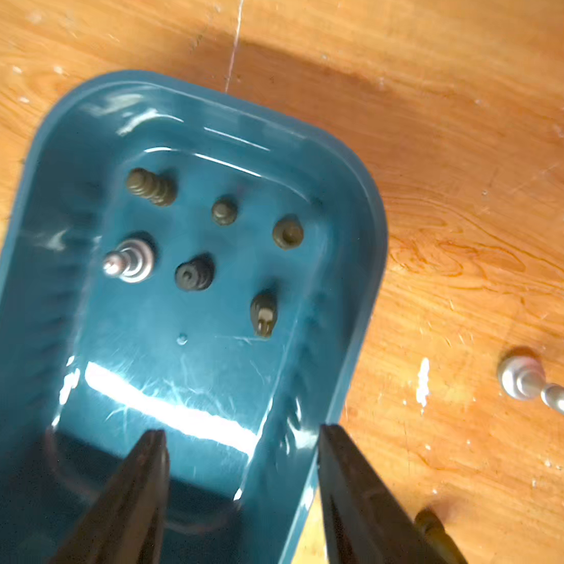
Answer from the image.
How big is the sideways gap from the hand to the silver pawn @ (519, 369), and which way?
6.4 inches right
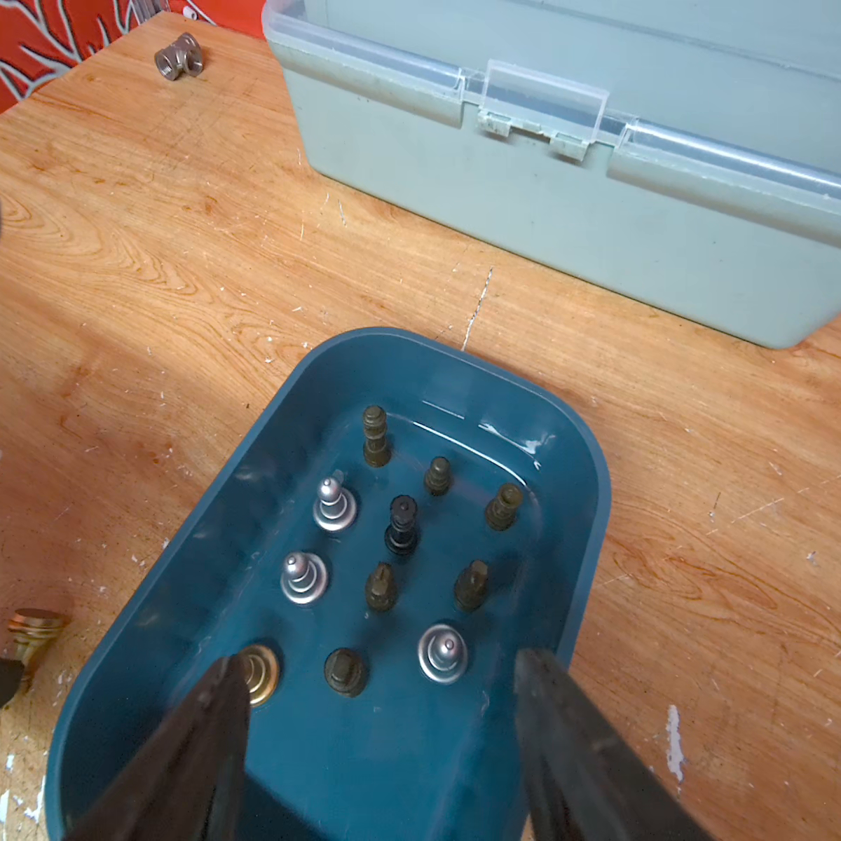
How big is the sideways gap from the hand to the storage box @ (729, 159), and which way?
7.0 inches right
